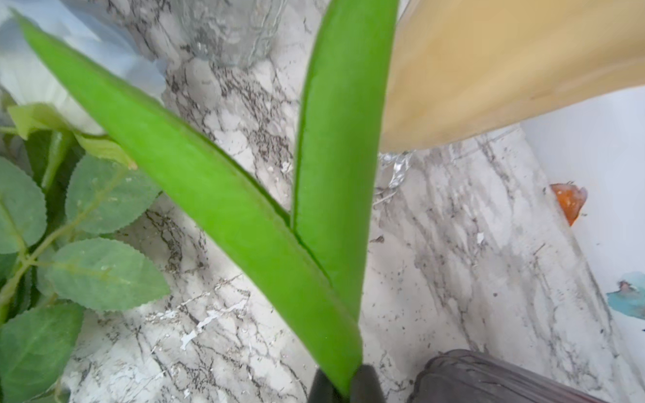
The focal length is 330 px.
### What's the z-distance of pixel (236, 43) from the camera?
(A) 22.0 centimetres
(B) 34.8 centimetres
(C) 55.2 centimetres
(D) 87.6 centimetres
(A) 22.0 centimetres

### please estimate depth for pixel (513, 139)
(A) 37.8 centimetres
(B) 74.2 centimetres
(A) 37.8 centimetres

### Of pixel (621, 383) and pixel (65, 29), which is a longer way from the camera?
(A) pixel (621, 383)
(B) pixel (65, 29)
(A) pixel (621, 383)

